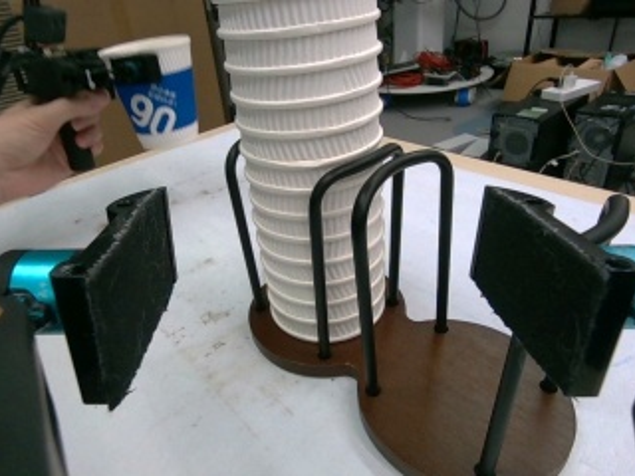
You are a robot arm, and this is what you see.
Question: Estimate the camera's range to the spot at pixel (566, 260).
Answer: approx. 82 millimeters

Question: For my depth test, please say which of the spot at pixel (393, 215) and the spot at pixel (512, 84) is the farther object.
Answer: the spot at pixel (512, 84)

Question: What's the depth to the spot at pixel (580, 314)?
Answer: approx. 78 millimeters

Question: Is the spot at pixel (378, 290) or the spot at pixel (151, 312) the nearer one?
Answer: the spot at pixel (151, 312)

Question: The spot at pixel (393, 215) from the spot at pixel (201, 82), distance?
Answer: approx. 2001 millimeters

